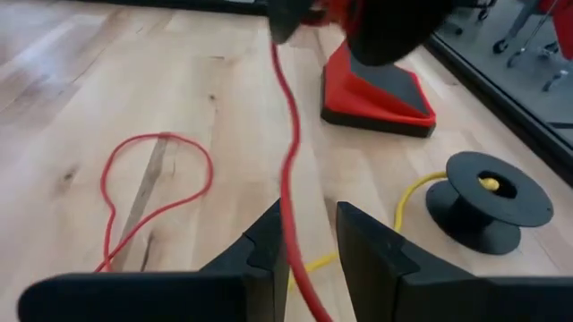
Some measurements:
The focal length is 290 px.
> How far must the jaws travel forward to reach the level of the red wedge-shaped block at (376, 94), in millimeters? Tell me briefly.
177 millimetres in the pointing direction.
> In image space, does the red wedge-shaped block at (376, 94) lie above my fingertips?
Yes.
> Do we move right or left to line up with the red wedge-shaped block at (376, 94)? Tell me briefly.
Confirmed: right.
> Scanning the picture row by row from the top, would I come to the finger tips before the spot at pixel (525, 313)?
Yes.
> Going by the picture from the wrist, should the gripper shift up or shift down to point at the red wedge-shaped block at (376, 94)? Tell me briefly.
Go up to aim at the red wedge-shaped block at (376, 94).
